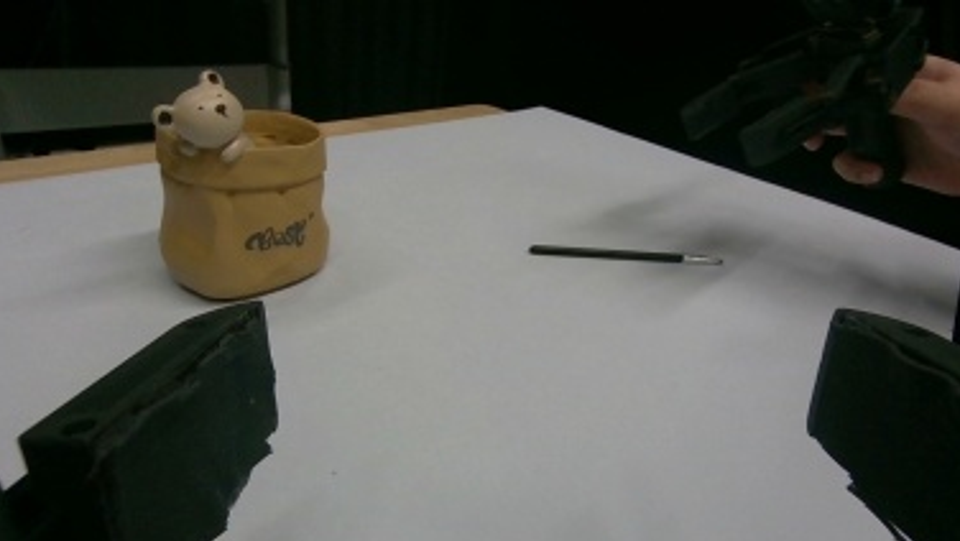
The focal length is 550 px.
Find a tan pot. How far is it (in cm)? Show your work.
Position in the image: (243, 202)
Edge pixels: (161, 188), (321, 178)
Size in pixels = √((321 - 161)² + (188 - 178)²) = 160 px
Real size ≈ 7.3 cm
Depth = focal length · real size / size in pixels = 550 · 7.3 / 160 = 25.1 cm
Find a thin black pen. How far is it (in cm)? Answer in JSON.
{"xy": [621, 256], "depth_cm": 39.0}
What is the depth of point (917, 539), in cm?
7.1
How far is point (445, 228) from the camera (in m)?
0.39
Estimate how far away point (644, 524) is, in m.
0.20
